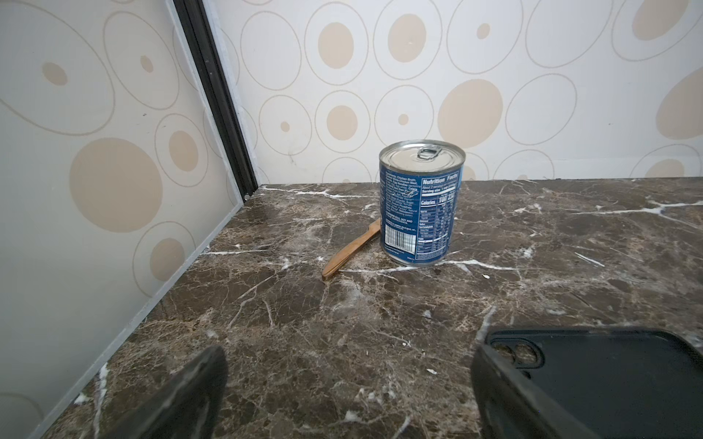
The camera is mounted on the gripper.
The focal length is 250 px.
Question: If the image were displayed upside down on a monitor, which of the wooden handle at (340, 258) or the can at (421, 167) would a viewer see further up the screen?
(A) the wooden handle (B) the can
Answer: A

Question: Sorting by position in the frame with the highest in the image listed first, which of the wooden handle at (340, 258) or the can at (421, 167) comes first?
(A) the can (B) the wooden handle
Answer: A

